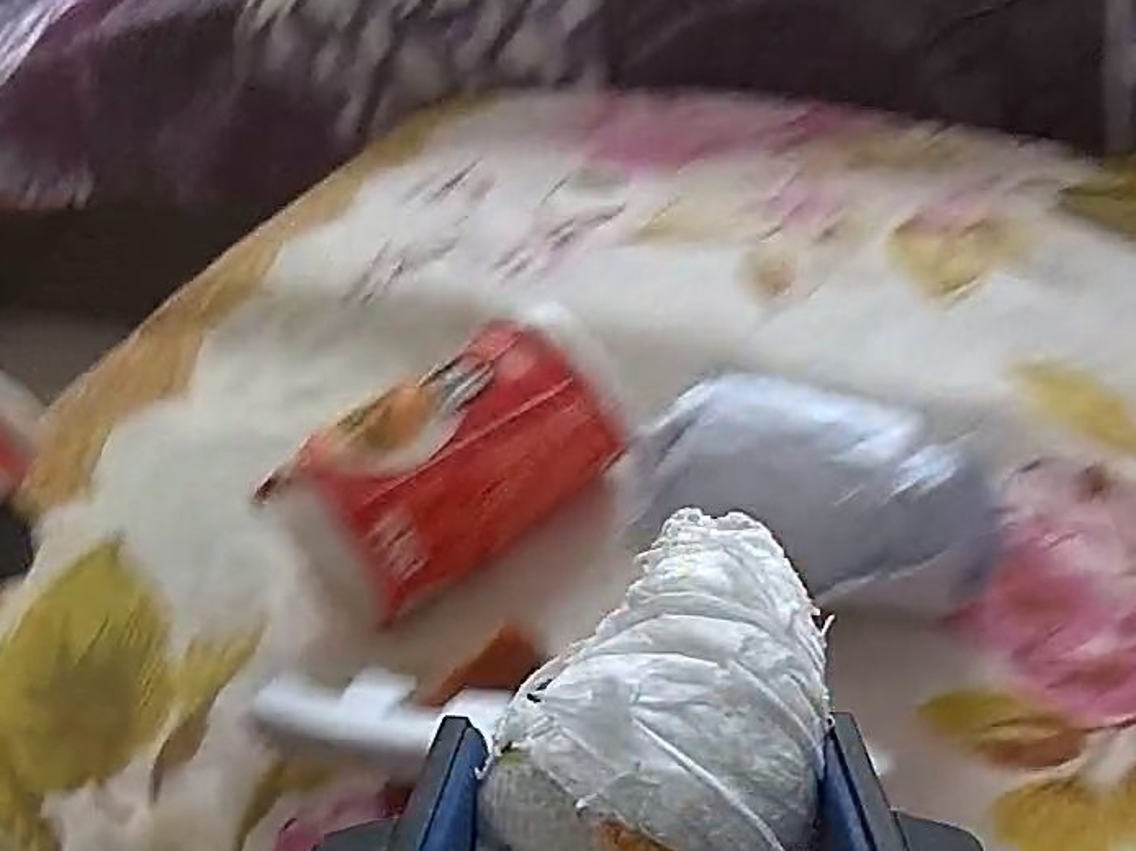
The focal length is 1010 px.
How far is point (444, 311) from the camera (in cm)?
36.8
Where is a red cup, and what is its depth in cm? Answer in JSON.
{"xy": [473, 478], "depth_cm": 26.9}
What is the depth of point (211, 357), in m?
0.410
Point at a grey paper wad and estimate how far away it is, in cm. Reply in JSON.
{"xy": [815, 478], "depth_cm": 23.0}
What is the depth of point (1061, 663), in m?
0.228
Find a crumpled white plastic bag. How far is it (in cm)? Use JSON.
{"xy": [668, 789], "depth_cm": 10.1}
